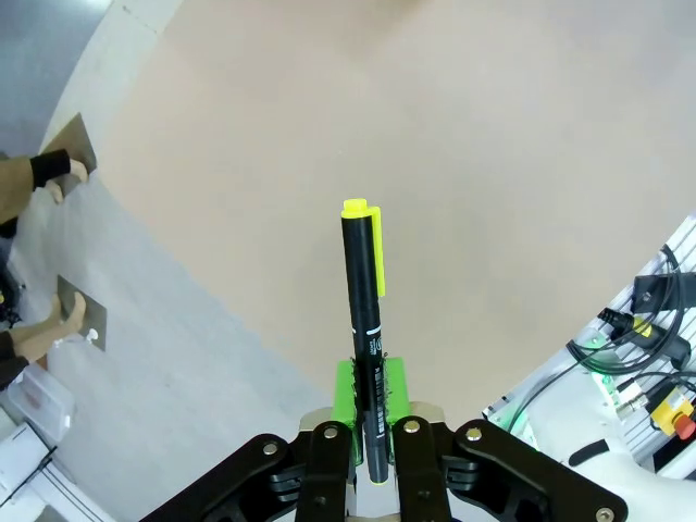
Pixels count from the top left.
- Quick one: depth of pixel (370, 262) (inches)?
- 4.7 inches
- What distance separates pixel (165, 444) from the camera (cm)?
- 194.8 centimeters
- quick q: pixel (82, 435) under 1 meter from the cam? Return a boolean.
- false
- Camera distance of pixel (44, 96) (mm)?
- 1324 millimeters
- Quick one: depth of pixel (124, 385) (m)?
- 1.839 meters
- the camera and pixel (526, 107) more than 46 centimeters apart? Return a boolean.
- false
